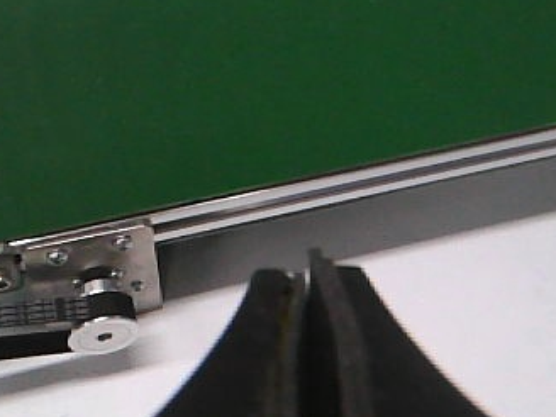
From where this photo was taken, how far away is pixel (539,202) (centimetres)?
Somewhere near 42.4 centimeters.
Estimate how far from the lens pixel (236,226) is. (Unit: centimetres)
Depth: 35.4 centimeters.
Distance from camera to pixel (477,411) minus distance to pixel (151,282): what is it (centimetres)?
My estimate is -28.6 centimeters.
